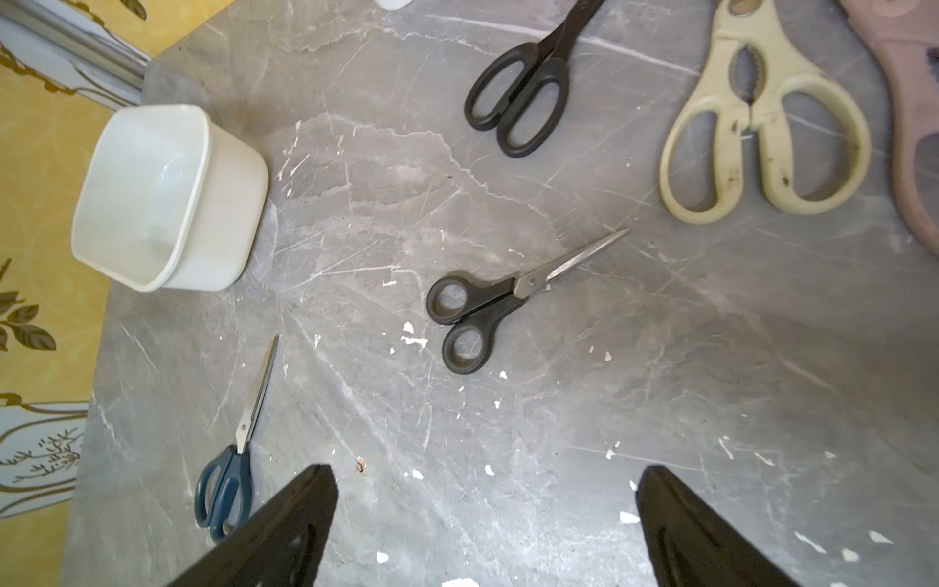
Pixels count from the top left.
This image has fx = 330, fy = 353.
<question>For the black scissors located at (543, 57), give the up-or-down offset from the gripper's boresight in the wrist image. Tell me briefly.</question>
<answer>Around 12.3 cm up, I think.</answer>
<question>Robot, how far are your fingertips from the navy scissors located at (213, 506)? Tell me briefly.</question>
<answer>32.9 cm away.</answer>
<question>Quick check: fingertips to the black scissors located at (543, 57), along the approach axis, how far? Tell me briefly.</question>
<answer>Still 21.4 cm.</answer>
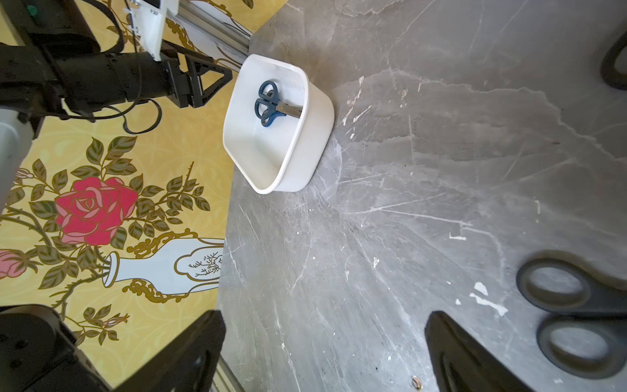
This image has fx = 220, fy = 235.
<question>Robot, how far are your fingertips from the scissors located at (573, 308)? Tell me briefly.</question>
<answer>16.3 cm away.</answer>
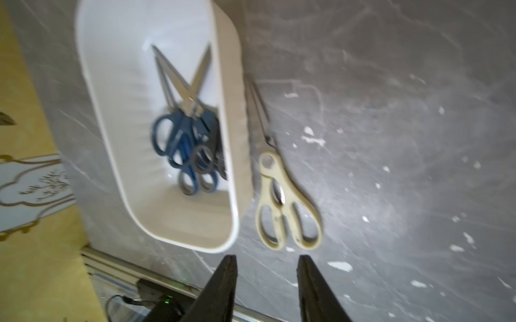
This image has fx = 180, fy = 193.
<question>Robot, how far are your fingertips from the scissors located at (273, 172)? Tell me briefly.</question>
<answer>12.9 cm away.</answer>
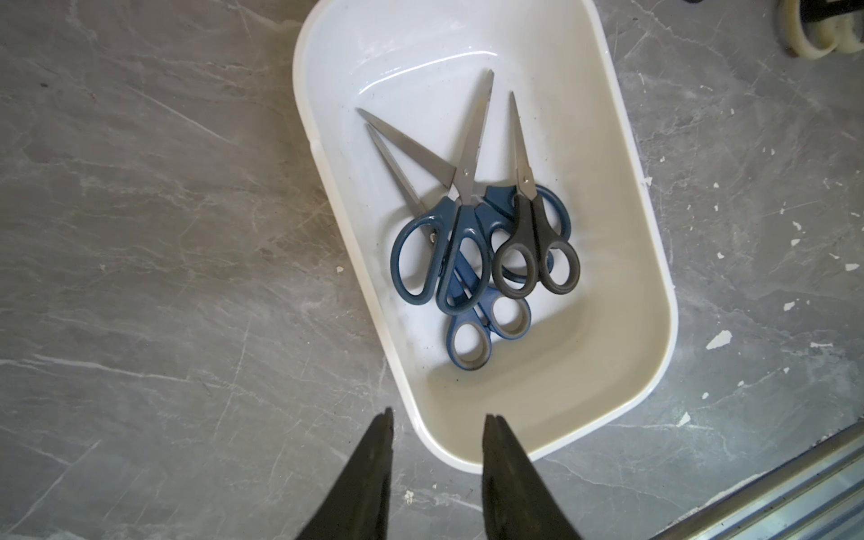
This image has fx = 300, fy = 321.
<question>Robot, how far are your fingertips from the scissors located at (484, 327)? Tell me briefly.</question>
<answer>12.7 cm away.</answer>
